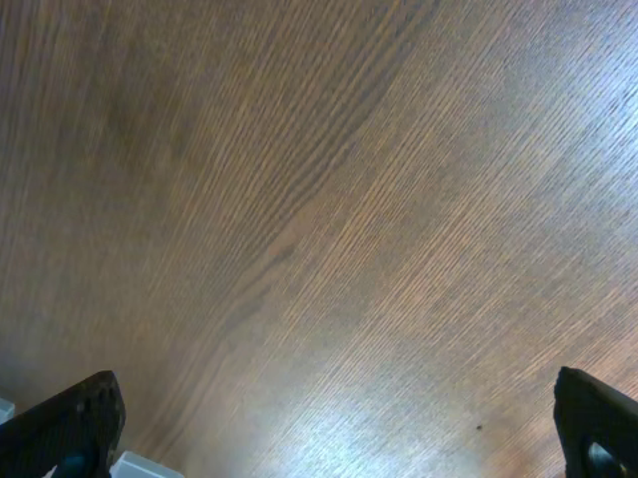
Is pixel [222, 414] at a shallower depth than pixel [433, 320]?

no

Give me the range from the camera to pixel [51, 64].

24.6 cm

Give me the range from the camera to pixel [168, 369].

34.2 cm

Which is at a greater distance from the camera, pixel [77, 234] or pixel [202, 97]?

pixel [77, 234]

How far apart are pixel [51, 64] and pixel [222, 414] in real space, point to point?

27.8 cm

What is the distance between the camera and pixel [148, 324]?

32.3 cm

